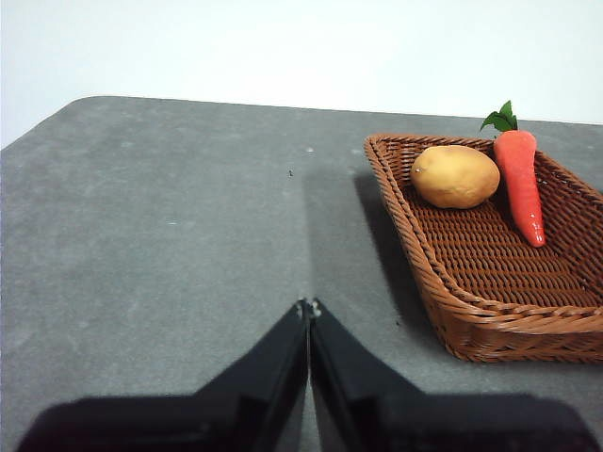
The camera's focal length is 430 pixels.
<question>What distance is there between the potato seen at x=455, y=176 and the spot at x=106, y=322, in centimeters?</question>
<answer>Just about 31.3 cm.</answer>
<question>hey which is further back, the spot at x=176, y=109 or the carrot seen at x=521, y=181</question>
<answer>It's the spot at x=176, y=109.</answer>
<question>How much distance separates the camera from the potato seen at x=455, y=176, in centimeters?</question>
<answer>I'd estimate 39.8 cm.</answer>
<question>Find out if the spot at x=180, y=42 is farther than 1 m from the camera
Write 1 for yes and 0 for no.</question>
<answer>0</answer>
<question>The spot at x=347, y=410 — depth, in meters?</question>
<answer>Roughly 0.073 m from the viewpoint.</answer>
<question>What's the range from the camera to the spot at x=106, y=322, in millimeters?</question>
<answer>It's 285 mm away.</answer>
